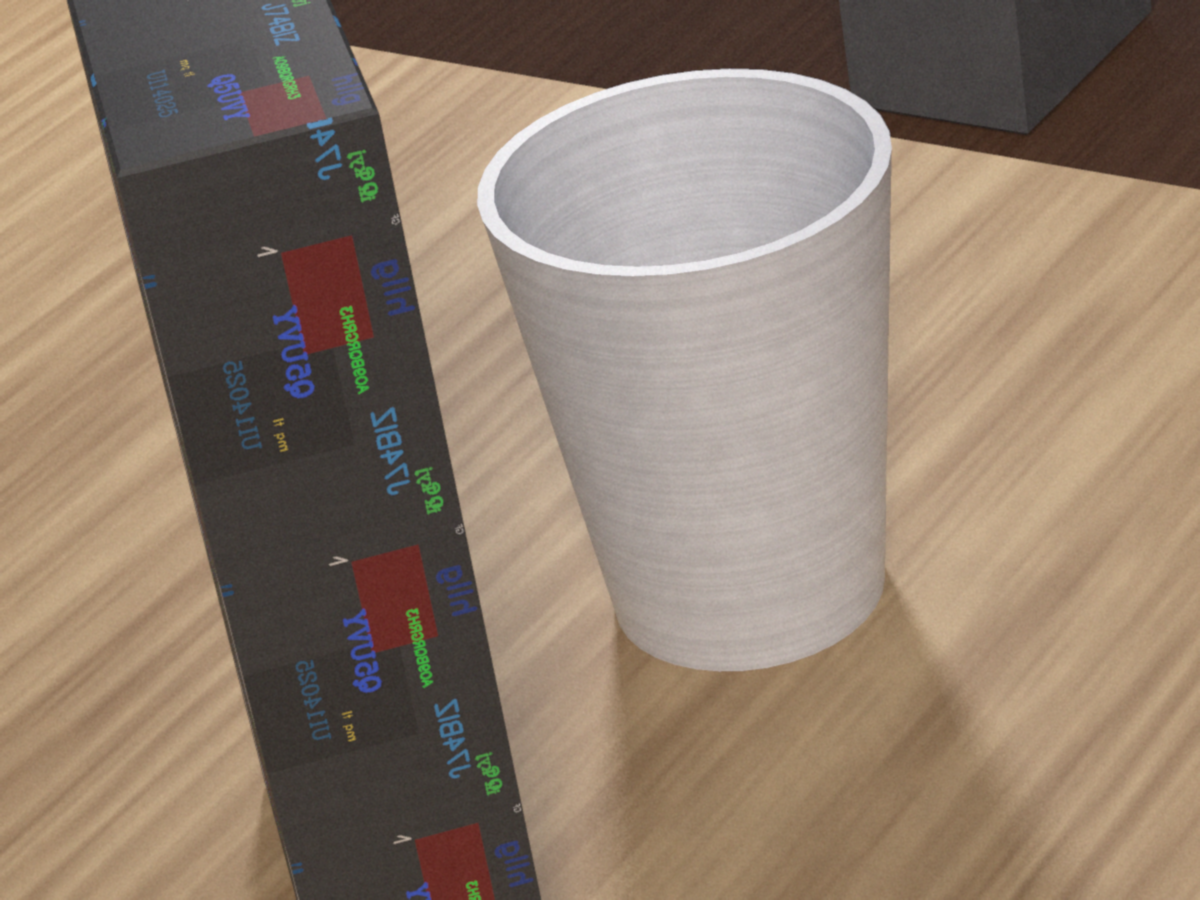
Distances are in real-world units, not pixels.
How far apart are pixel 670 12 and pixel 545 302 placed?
184.5 centimetres

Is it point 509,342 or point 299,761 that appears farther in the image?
point 509,342

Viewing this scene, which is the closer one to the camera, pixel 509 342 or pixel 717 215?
pixel 717 215

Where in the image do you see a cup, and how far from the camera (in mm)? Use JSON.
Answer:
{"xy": [713, 359], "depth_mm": 642}

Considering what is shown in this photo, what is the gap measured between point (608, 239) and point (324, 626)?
0.16 m

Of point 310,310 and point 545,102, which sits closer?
point 310,310

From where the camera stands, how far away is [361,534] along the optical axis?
0.56 meters

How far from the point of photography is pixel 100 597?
74.5cm

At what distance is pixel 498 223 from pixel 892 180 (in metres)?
0.21

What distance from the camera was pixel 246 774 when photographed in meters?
0.69

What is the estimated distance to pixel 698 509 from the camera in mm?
665

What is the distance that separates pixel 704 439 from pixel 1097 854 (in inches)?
3.99

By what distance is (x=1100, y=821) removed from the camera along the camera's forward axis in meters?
0.64

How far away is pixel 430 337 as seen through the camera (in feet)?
2.67

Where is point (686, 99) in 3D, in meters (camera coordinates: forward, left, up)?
(0.693, -0.016, 0.067)

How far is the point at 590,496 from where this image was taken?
0.68 metres

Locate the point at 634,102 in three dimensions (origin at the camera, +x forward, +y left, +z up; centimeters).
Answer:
(69.2, -0.7, 6.6)

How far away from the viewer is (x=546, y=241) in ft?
2.26
